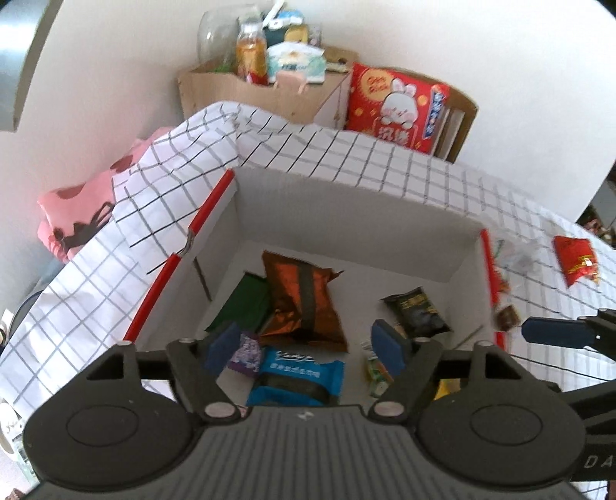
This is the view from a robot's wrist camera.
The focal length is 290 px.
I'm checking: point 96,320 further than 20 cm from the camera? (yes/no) yes
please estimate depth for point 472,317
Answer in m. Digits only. 0.239
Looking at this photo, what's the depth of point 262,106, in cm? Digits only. 54.3
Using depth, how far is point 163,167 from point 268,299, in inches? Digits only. 11.7
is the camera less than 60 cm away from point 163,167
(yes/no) yes
